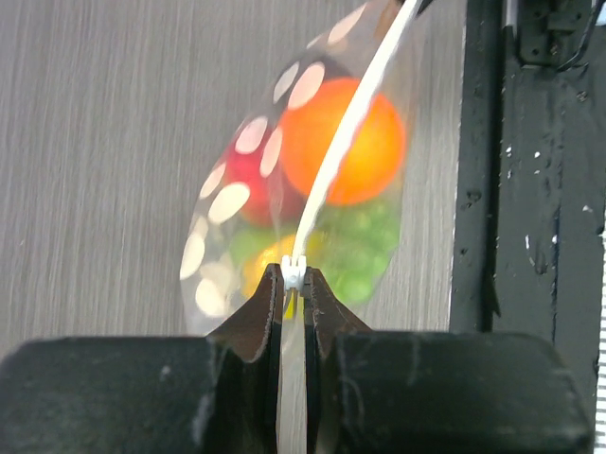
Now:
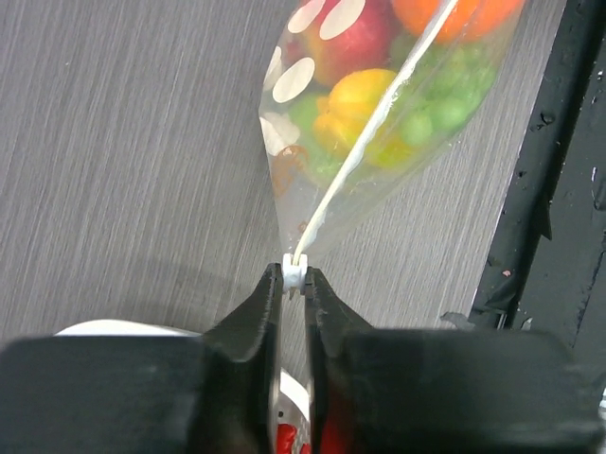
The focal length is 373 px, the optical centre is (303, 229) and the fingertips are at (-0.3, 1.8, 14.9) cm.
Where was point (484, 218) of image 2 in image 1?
[436, 305]
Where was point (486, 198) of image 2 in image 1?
[433, 285]
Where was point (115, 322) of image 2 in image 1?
out of view
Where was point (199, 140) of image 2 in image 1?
[155, 288]
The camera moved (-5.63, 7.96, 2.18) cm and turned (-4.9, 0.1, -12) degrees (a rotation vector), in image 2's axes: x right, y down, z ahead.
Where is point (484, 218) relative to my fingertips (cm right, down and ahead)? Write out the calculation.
In image 1: (436, 305)
Lens distortion: small
Without the rotation = (436, 305) rotated by (4.9, -0.1, 12) degrees = (418, 298)
Disparity in y = 298 - 218 = 80 px
Pixels from centre = 298 - 229 = 69 px
Depth = (focal length * move down - pixels from centre * move ahead) / disparity = (373 * 7.96 - 69 * 2.18) / 80 = (2969.08 - 150.42) / 80 = 2818.66 / 80 = 35.2 cm
Right of the camera = (x - centre x) * depth / focal length = (484 - 303) * 35.2 / 373 = 17.1 cm
Down from the camera = (y - centre y) * depth / focal length = (218 - 229) * 35.2 / 373 = -1.0 cm
From the fingertips = (right, down, depth) - fingertips = (17.1, -1.0, 35.2) - (-0.3, 1.8, 14.9) = (17.4, -2.8, 20.3) cm
Would the fingertips close on that exact spot? no
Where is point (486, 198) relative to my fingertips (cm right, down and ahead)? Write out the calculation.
In image 1: (433, 285)
Lens distortion: small
Without the rotation = (433, 285) rotated by (4.9, -0.1, 12) degrees = (420, 278)
Disparity in y = 278 - 198 = 80 px
Pixels from centre = 278 - 229 = 49 px
Depth = (focal length * move down - pixels from centre * move ahead) / disparity = (373 * 7.96 - 49 * 2.18) / 80 = (2969.08 - 106.82) / 80 = 2862.26 / 80 = 35.8 cm
Right of the camera = (x - centre x) * depth / focal length = (486 - 303) * 35.8 / 373 = 17.6 cm
Down from the camera = (y - centre y) * depth / focal length = (198 - 229) * 35.8 / 373 = -3.0 cm
From the fingertips = (right, down, depth) - fingertips = (17.6, -3.0, 35.8) - (-0.3, 1.8, 14.9) = (17.9, -4.8, 20.9) cm
Would the fingertips close on that exact spot? no
